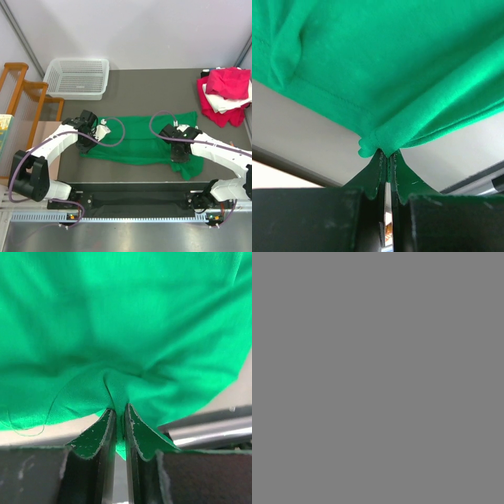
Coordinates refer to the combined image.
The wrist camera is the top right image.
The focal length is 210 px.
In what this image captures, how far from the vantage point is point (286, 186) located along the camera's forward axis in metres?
0.25

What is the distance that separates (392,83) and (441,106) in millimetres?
41

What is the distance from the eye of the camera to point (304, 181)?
24.1 cm

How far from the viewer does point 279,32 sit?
0.432ft

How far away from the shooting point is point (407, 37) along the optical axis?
13.4 cm

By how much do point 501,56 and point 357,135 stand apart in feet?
0.44

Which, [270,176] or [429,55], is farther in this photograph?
[270,176]

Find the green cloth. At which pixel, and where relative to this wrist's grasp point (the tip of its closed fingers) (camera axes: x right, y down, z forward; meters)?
(416,79), offset (0.021, -0.055, 0.004)

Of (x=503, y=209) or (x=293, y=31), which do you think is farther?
(x=293, y=31)

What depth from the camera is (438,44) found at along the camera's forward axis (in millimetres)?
136

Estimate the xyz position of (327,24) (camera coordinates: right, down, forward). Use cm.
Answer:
(-3.2, -6.5, 13.2)

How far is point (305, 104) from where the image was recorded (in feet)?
0.57

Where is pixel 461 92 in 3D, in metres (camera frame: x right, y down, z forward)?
(0.059, -0.024, 0.142)

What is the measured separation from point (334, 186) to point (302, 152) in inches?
2.62

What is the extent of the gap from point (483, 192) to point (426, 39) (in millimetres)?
122

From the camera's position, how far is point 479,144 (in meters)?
0.19

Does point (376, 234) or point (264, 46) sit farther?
point (264, 46)

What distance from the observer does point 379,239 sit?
73mm
